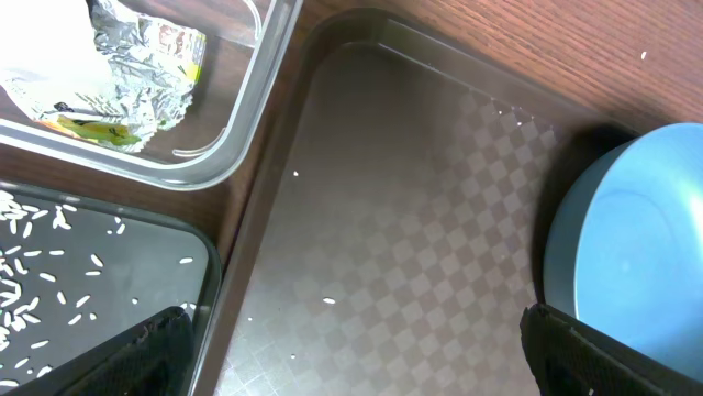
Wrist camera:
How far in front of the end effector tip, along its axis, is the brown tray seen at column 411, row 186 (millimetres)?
Something like 136 millimeters.
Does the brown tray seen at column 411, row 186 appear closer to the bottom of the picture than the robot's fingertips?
No.
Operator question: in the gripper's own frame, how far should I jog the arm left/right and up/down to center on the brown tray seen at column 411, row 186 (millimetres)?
The gripper should go 37 millimeters right and 20 millimeters down.
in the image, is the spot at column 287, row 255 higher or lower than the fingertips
In the image, the spot at column 287, row 255 appears higher than the fingertips.
